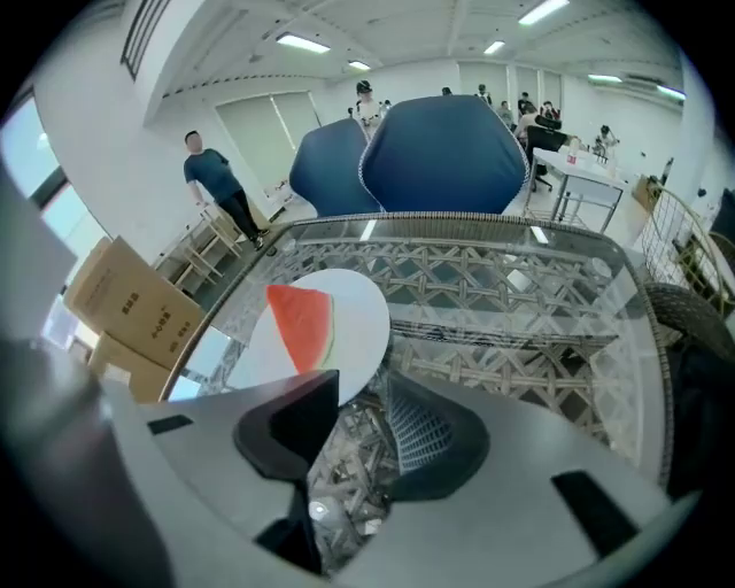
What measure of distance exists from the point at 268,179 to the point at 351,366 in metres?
4.110

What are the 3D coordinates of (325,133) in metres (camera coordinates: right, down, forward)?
(-0.166, -0.626, 0.549)

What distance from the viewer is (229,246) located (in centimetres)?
184.1

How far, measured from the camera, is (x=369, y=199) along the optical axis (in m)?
0.638

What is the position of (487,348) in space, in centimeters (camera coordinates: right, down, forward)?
(9.9, 4.9, 12.1)

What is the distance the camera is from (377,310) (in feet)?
0.494

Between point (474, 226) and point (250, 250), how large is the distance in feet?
7.625

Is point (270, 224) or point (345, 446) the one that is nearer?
point (345, 446)

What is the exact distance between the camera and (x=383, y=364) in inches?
5.55

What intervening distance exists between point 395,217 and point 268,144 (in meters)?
4.321

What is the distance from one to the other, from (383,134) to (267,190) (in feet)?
11.909

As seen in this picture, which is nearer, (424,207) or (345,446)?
(345,446)

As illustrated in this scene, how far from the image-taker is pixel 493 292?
0.487ft

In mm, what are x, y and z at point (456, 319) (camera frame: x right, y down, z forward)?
(81, 28, 145)

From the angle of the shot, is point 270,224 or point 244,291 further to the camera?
point 270,224

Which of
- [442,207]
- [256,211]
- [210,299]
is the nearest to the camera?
[442,207]

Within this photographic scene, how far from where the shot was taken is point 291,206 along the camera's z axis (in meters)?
3.247

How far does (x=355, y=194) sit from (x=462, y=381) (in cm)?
69.8

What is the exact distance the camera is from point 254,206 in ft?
8.270

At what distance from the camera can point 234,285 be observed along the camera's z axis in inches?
10.63

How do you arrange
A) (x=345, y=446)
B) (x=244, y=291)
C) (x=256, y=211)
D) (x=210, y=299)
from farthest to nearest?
(x=256, y=211) > (x=210, y=299) > (x=244, y=291) > (x=345, y=446)

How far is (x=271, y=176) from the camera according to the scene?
9.674 ft

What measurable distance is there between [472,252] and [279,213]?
12.691 ft
